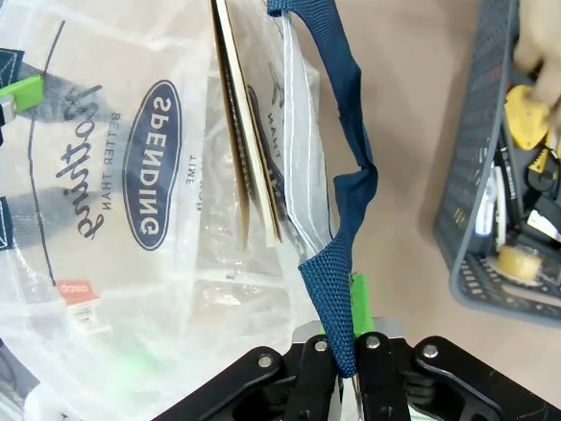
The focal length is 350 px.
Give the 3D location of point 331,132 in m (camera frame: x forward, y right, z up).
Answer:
(0.336, 0.050, 0.077)

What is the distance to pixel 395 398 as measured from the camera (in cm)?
7.4

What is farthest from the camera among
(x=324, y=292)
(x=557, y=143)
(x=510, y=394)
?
(x=557, y=143)

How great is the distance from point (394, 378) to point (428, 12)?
1.208ft

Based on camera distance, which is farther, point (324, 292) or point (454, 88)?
point (454, 88)

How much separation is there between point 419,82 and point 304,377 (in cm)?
32.5

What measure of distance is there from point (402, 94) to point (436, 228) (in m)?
0.138

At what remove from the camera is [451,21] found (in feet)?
1.007

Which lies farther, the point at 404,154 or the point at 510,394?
the point at 404,154

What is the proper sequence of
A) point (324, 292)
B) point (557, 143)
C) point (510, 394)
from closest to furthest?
point (510, 394), point (324, 292), point (557, 143)

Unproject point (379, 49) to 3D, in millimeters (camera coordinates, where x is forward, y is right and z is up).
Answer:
(330, 103, 168)

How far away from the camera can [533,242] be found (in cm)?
27.4

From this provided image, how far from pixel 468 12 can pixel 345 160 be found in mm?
222

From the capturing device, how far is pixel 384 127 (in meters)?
0.338

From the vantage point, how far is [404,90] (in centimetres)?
32.9

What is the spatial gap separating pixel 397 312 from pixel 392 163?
158 mm

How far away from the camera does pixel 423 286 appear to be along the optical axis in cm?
34.4

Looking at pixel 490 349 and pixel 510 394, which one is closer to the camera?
pixel 510 394

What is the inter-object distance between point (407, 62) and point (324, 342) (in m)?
0.316

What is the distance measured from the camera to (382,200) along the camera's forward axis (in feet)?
1.134

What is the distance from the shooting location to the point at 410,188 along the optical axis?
33.8 cm

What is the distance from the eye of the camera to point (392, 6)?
321mm

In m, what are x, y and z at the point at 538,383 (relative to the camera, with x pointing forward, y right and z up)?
(0.320, 0.331, -0.217)
